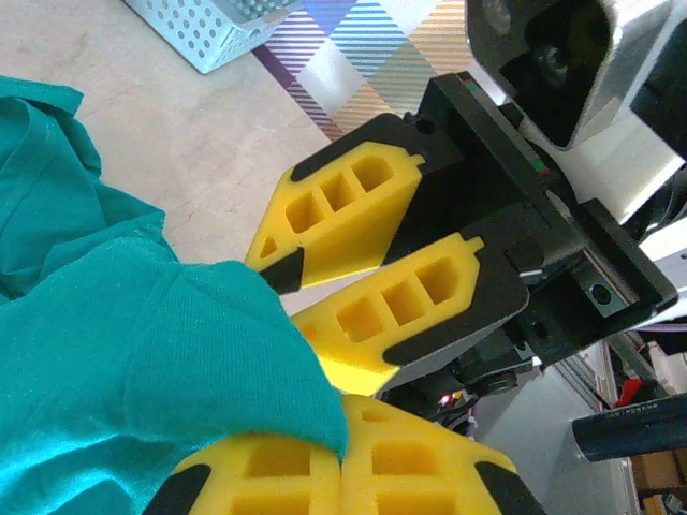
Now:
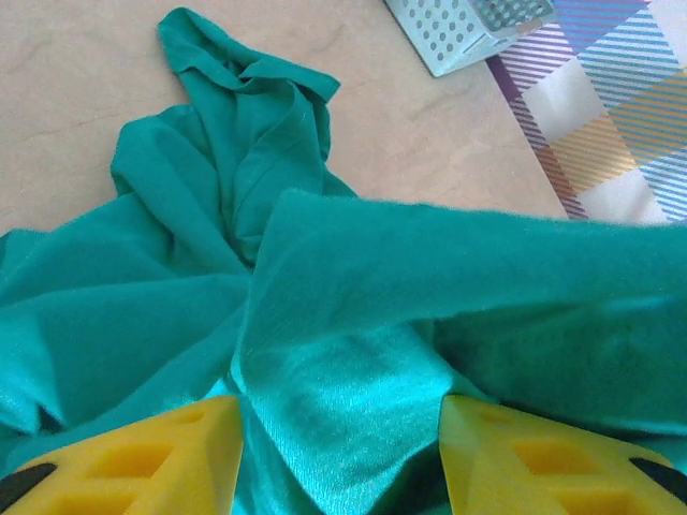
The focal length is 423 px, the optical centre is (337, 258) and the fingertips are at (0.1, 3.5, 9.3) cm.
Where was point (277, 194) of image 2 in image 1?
[45, 219]
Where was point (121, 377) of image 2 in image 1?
out of view
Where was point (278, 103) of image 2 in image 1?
[15, 123]
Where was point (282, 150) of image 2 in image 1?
[37, 172]
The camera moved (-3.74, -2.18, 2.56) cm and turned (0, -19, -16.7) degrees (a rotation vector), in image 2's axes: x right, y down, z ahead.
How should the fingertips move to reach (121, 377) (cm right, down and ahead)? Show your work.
Same point in image 1: out of view, so can't triangulate
Estimated depth ≈ 18.9 cm
Right of the camera = (x - centre x) * depth / focal length = (121 - 337) * 18.9 / 423 = -9.7 cm
Down from the camera = (y - centre y) * depth / focal length = (377 - 258) * 18.9 / 423 = 5.3 cm
Offset = (right, down, depth) - fingertips = (-9.7, 5.3, 18.9) - (0.1, 3.5, 9.3) = (-9.8, 1.8, 9.6) cm
Would closing now pinch that exact spot? no
